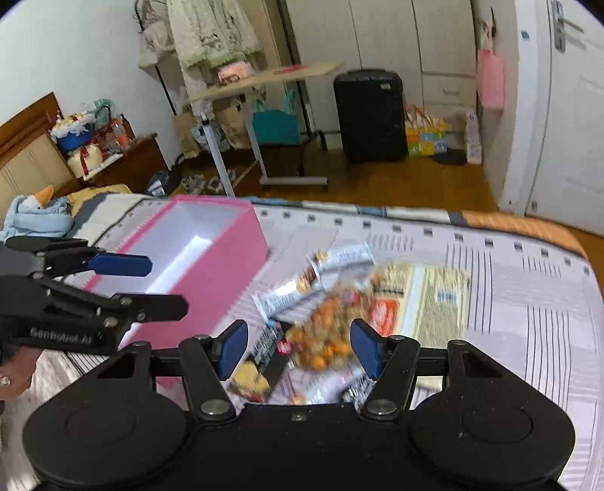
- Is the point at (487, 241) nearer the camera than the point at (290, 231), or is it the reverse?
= point at (487, 241)
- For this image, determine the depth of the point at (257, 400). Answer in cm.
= 28.8
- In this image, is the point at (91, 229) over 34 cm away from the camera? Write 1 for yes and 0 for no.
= 1
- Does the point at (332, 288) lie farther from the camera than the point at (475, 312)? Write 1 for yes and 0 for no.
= 1
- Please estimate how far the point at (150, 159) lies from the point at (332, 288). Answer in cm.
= 133.3
